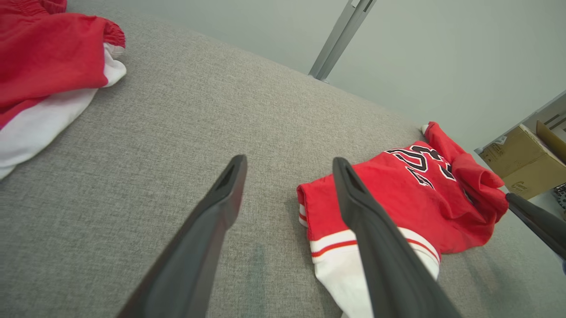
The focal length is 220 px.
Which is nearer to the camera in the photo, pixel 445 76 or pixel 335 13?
pixel 335 13

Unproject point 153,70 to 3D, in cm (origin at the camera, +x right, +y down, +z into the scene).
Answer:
(-12.9, -8.2, 21.3)

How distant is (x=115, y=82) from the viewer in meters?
0.170

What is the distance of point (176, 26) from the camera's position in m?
0.296

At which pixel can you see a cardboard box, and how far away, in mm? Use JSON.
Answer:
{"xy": [518, 163], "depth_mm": 868}

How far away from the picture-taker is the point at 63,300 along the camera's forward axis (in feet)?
0.323

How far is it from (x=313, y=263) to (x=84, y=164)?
0.172 meters

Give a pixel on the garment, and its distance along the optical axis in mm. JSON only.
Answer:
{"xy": [398, 194], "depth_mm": 223}

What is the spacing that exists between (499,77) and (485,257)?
0.765 m

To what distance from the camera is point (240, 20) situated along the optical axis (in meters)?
0.552

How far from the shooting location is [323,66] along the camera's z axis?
2.194 ft

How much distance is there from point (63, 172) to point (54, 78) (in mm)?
67

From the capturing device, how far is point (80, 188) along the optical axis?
0.128 meters

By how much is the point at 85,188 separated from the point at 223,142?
0.328ft

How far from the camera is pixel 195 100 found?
0.211 metres

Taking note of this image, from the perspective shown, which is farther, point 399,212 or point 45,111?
point 399,212

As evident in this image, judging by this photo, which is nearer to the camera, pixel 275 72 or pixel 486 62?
pixel 275 72

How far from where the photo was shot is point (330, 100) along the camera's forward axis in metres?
0.340

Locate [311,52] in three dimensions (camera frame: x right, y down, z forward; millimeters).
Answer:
(86, -299, 639)
